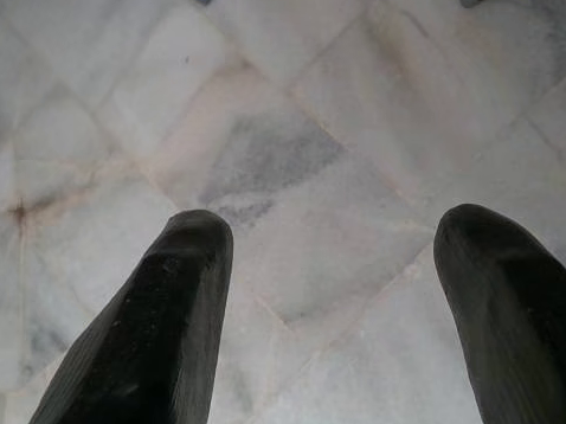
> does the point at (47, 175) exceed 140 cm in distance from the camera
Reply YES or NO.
NO
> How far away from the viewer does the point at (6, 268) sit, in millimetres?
871 mm
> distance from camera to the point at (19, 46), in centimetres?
92.3 cm
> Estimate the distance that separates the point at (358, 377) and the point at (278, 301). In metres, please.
0.152 m
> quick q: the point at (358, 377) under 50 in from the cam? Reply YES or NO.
YES
